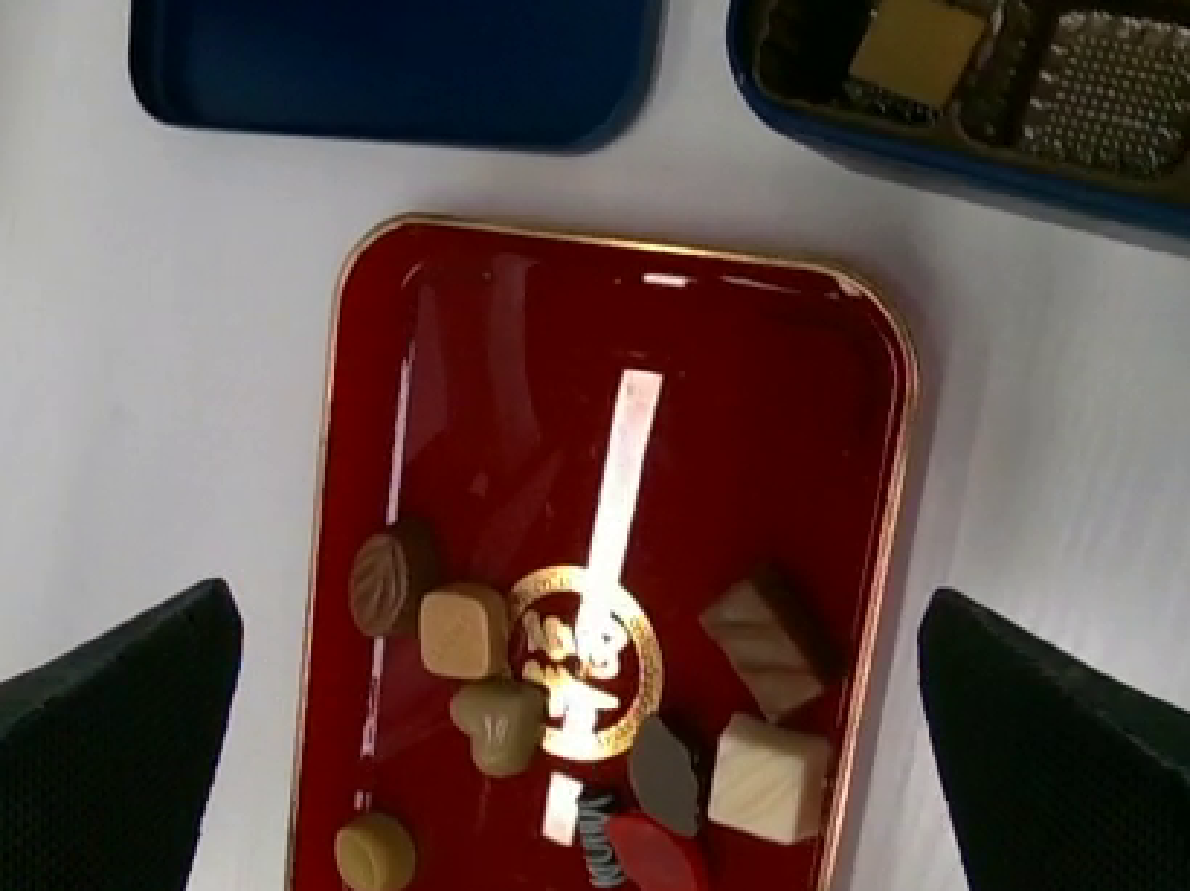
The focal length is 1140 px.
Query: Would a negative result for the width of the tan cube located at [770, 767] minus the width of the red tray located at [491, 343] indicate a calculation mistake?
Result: No
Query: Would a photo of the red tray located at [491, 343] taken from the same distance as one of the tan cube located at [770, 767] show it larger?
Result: Yes
